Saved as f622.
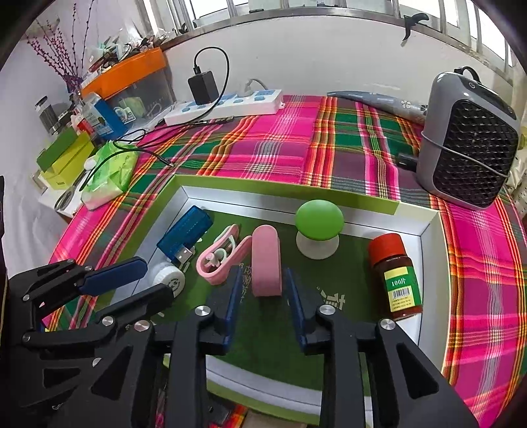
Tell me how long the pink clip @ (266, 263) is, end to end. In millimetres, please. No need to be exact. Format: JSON {"answer_mm": 49}
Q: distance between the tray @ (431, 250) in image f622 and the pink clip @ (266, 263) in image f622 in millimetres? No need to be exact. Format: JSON {"answer_mm": 125}
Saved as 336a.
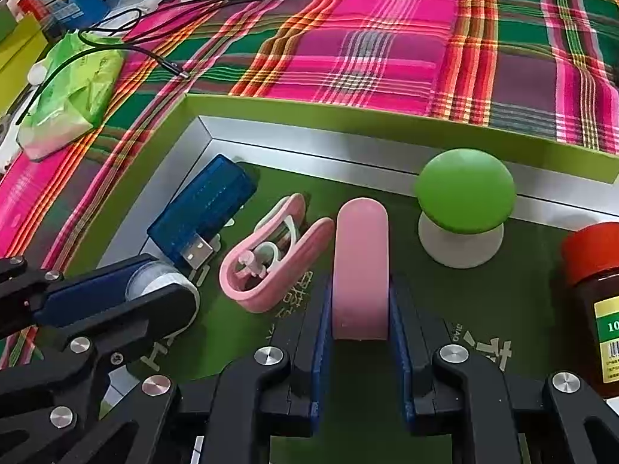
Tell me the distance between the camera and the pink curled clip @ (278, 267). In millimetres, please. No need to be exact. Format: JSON {"answer_mm": 125}
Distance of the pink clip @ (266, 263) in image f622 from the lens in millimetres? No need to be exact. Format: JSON {"answer_mm": 127}
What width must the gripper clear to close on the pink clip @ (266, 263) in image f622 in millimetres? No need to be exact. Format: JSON {"answer_mm": 19}
